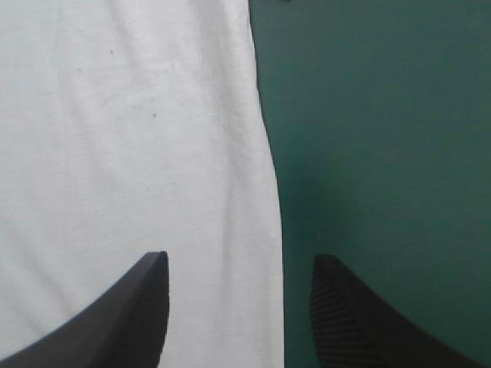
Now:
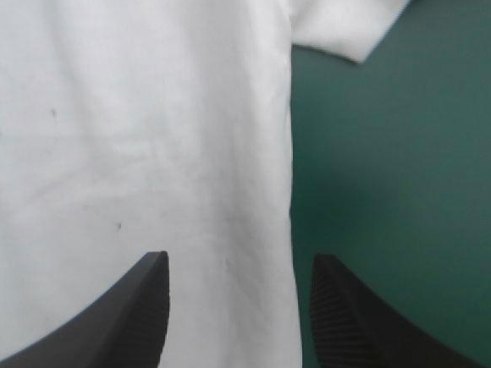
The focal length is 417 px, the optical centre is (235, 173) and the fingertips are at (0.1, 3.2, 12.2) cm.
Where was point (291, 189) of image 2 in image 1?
[256, 70]
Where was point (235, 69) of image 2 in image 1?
[216, 4]
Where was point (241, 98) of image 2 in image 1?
[221, 20]
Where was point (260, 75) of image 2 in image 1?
[230, 4]
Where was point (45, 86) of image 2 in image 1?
[105, 38]
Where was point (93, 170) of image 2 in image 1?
[137, 83]
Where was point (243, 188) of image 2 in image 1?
[227, 73]
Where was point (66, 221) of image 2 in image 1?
[122, 117]
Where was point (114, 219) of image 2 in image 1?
[151, 111]
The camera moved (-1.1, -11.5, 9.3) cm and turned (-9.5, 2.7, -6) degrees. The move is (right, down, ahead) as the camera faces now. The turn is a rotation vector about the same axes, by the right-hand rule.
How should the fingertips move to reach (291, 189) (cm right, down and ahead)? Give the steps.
Match in image 1: (256, 70)
Lens distortion: small
Without the rotation = (256, 70) rotated by (9.5, -2.7, 6) degrees = (252, -5)
Shift in y = -5 − 189 = -194 px
Pixels from centre = -5 − 173 = -178 px
Depth = (focal length × move down − pixels from centre × move ahead) ÷ shift = (417 × (-11.5) − (-178) × 9.3) ÷ (-194) = (-4795.5 − (-1655.4)) ÷ (-194) = -3140.1 ÷ (-194) = 16.2 cm
Right of the camera = (x − centre x) × depth ÷ focal length = (291 − 235) × 16.2 ÷ 417 = 2.2 cm
Down from the camera = (y − centre y) × depth ÷ focal length = (189 − 173) × 16.2 ÷ 417 = 0.6 cm
From the fingertips = (right, down, depth) − fingertips = (2.2, 0.6, 16.2) − (0.1, 3.2, 12.2) = (2.1, -2.6, 4.0) cm
Between the fingers? no
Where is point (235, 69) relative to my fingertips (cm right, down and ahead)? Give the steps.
Match in image 1: (216, 4)
Lens distortion: small
Without the rotation = (216, 4) rotated by (9.5, -2.7, 6) degrees = (217, -86)
Shift in y = -86 − 69 = -155 px
Pixels from centre = -86 − 173 = -259 px
Depth = (focal length × move down − pixels from centre × move ahead) ÷ shift = (417 × (-11.5) − (-259) × 9.3) ÷ (-155) = (-4795.5 − (-2408.7)) ÷ (-155) = -2386.8 ÷ (-155) = 15.4 cm
Right of the camera = (x − centre x) × depth ÷ focal length = (235 − 235) × 15.4 ÷ 417 = 0.0 cm
Down from the camera = (y − centre y) × depth ÷ focal length = (69 − 173) × 15.4 ÷ 417 = -3.8 cm
From the fingertips = (right, down, depth) − fingertips = (0.0, -3.8, 15.4) − (0.1, 3.2, 12.2) = (-0.1, -7.0, 3.2) cm
Between the fingers? no
